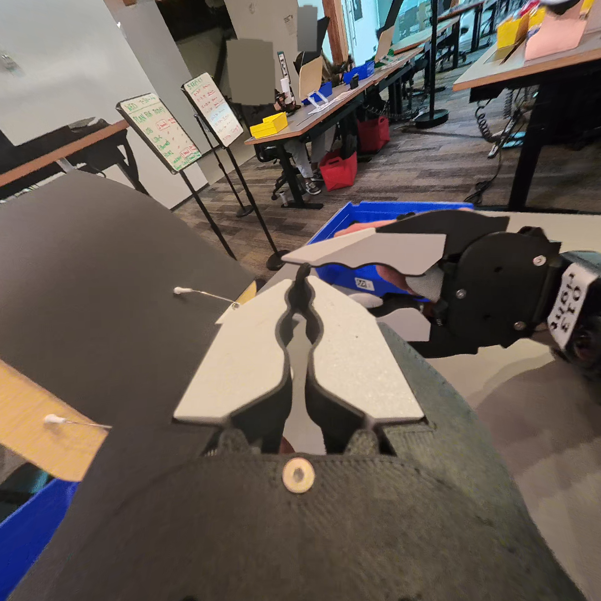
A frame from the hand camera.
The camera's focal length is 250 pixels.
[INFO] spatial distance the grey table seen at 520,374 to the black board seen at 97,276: 61.9 centimeters
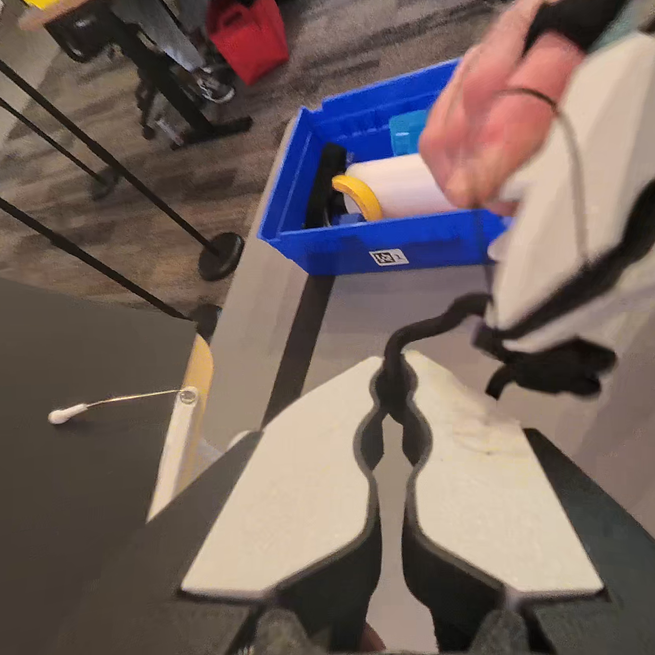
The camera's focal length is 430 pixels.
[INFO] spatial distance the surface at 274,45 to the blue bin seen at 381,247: 241.8 centimeters
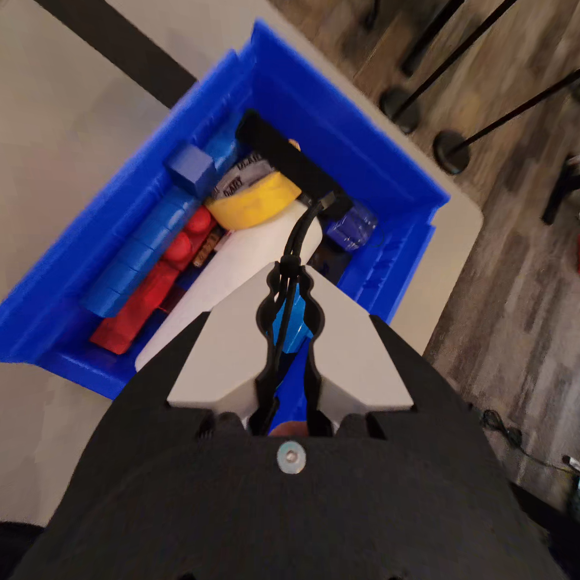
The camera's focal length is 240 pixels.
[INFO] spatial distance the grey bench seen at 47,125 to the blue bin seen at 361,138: 28.5 centimeters
